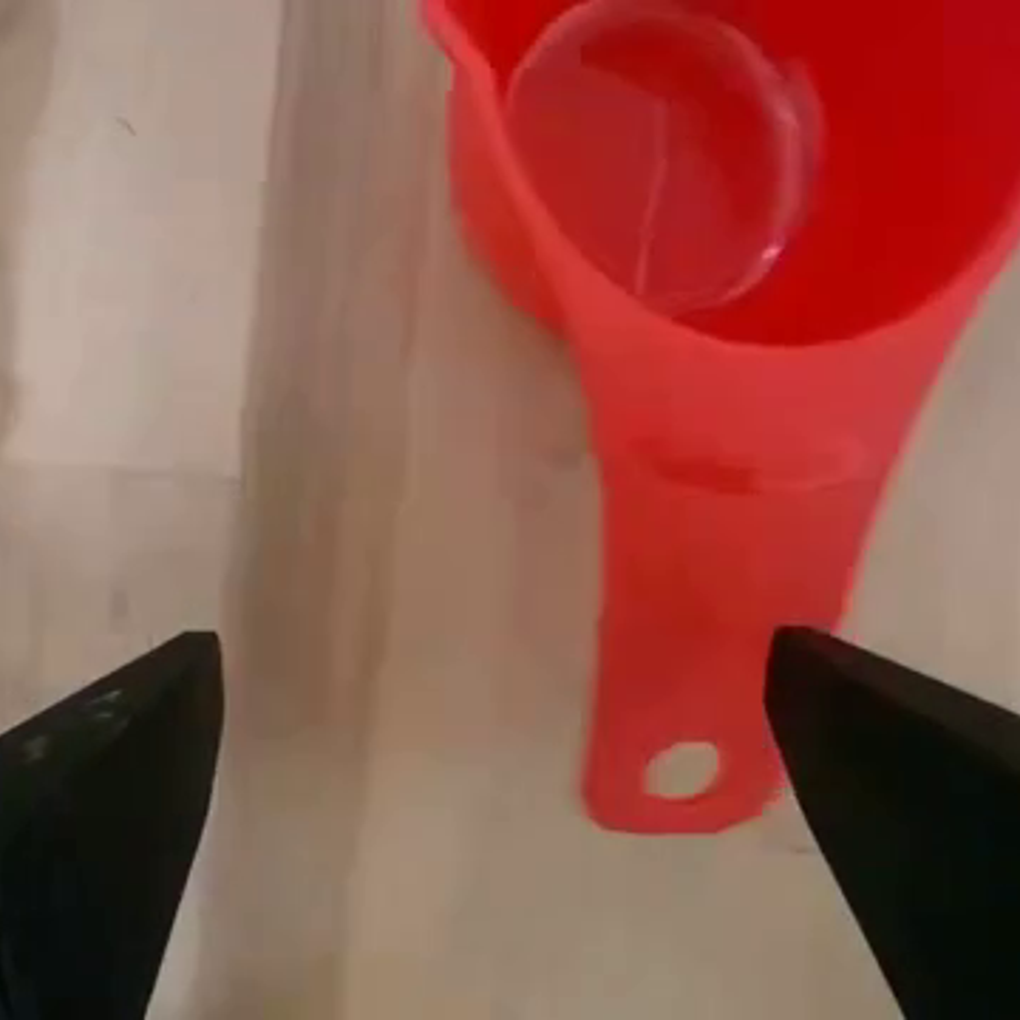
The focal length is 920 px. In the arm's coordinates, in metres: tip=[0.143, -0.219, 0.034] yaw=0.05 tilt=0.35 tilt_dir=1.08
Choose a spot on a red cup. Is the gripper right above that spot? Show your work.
Red cup: pixel (772, 171)
Where the gripper would land: (424, 624)
Error right in the image ≈ 0.043 m
Error up in the image ≈ 0.066 m
Image right, in the arm's axes = (cos(yaw), sin(yaw)) = (cos(0.05), sin(0.05)) = (0.999, 0.050)
Image up, in the arm's axes = (-sin(yaw), cos(yaw)) = (-0.050, 0.999)
Move = error right * image right + error up * image up = 0.043 * (0.999, 0.050) + 0.066 * (-0.050, 0.999) = (0.040, 0.068) m
Target = tip + move = (0.143, -0.219) + (0.040, 0.068) = (0.183, -0.151) m
Length of the move = sqrt(0.040^2 + 0.068^2) = 0.079 m
Lined up (within 0.02 m)? 0.079 >= 0.02, so no
